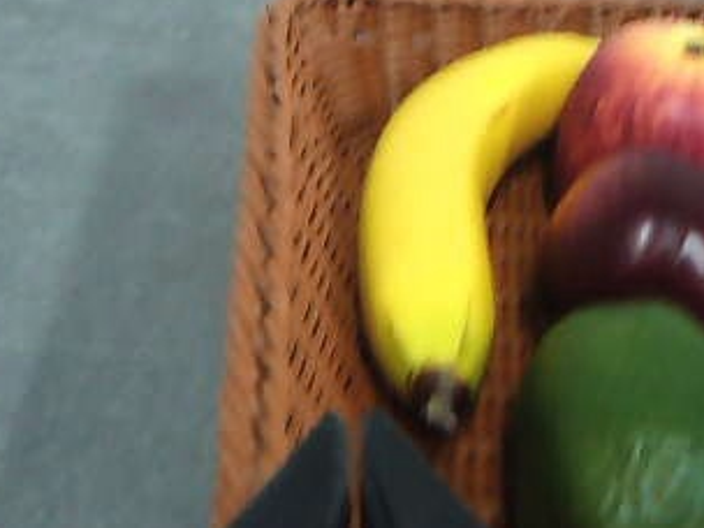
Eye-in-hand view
* **the maroon round fruit at (663, 242) → the banana at (436, 204) length:** 0.062 m.
* **the red apple at (672, 96) → the dark green avocado at (640, 473) length:** 0.143 m.
* **the point at (563, 24) → the point at (17, 411) length:** 0.238 m.
* **the point at (339, 524) → the point at (633, 468) length:** 0.126 m.
* **the point at (512, 506) → the point at (77, 313) length:** 0.145 m.
* **lens-to-red apple at (672, 96) distance:** 0.315 m.
